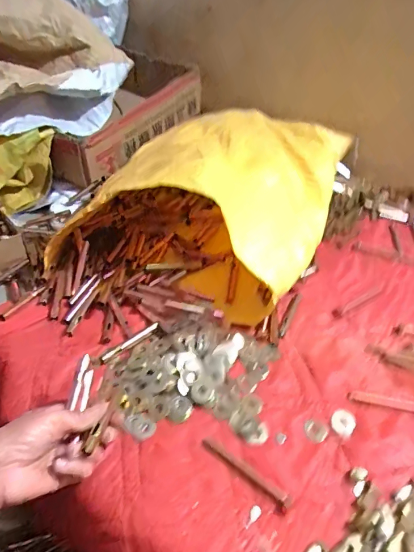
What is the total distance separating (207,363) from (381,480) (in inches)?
8.56

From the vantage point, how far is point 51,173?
2.714ft

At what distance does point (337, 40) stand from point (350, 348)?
130.3cm

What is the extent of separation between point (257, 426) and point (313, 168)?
56.8 cm

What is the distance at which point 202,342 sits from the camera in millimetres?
524

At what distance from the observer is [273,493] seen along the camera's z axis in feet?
1.274

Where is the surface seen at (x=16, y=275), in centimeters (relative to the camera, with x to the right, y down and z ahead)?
(-30.1, 0.0, 64.8)

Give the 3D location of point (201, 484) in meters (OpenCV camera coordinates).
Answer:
(-0.006, 0.203, 0.397)

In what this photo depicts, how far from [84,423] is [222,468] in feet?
0.471

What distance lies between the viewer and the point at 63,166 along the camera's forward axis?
82.9 centimetres

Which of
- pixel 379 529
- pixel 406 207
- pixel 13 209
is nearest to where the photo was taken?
pixel 379 529

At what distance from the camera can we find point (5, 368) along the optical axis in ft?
1.651

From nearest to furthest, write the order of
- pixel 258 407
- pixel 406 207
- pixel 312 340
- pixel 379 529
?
pixel 379 529 < pixel 258 407 < pixel 312 340 < pixel 406 207

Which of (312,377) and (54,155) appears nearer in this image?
(312,377)

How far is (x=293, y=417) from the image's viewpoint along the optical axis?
1.496 ft

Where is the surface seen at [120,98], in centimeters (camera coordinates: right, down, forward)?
(-21.8, -44.8, 103.3)

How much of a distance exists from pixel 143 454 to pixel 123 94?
893 millimetres

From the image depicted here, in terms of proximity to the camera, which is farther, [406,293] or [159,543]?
[406,293]

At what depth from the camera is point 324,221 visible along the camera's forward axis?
2.495 feet

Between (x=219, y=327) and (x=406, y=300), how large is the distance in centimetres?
29.2

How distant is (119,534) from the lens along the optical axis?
0.372 m

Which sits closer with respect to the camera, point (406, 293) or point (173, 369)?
point (173, 369)

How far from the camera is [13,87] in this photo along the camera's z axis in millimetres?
665
